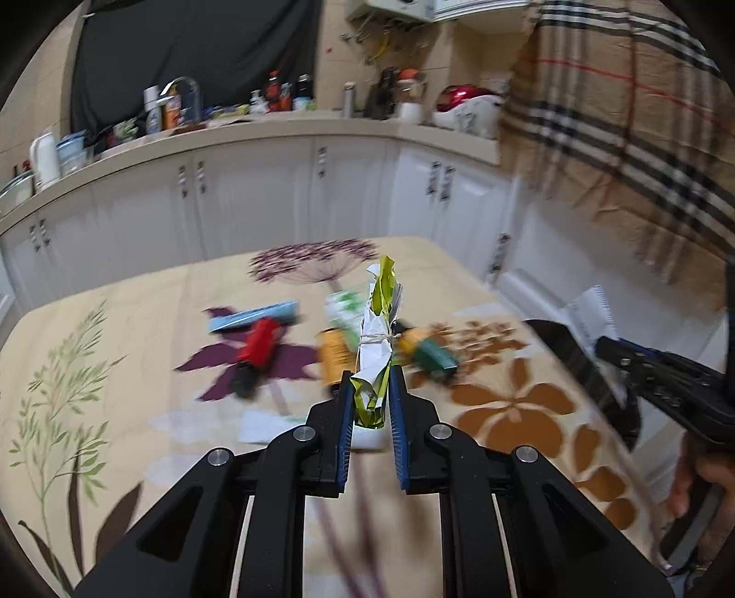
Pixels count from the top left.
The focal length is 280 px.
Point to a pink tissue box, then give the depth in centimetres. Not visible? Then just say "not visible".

not visible

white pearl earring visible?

No.

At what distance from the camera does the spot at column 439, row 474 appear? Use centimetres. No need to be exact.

6 cm.

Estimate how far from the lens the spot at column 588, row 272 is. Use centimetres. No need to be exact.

46 cm.

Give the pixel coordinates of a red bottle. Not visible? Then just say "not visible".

column 260, row 347

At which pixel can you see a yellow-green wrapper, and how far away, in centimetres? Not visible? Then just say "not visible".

column 379, row 341, 13 cm

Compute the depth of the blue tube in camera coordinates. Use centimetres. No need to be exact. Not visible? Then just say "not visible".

24 cm.

